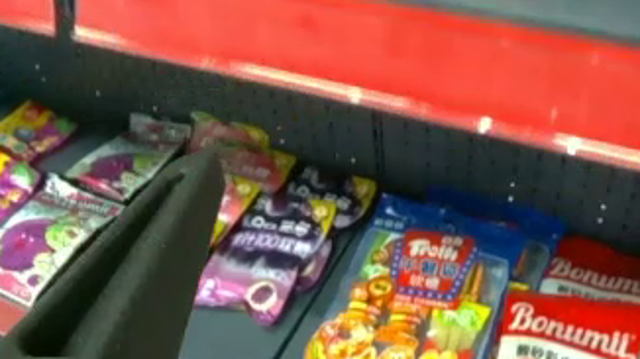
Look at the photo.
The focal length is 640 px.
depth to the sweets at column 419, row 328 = 0.569 m
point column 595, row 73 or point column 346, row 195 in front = point column 595, row 73
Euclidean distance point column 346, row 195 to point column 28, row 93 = 0.535 m
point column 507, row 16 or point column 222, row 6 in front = point column 507, row 16
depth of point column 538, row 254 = 0.642 m
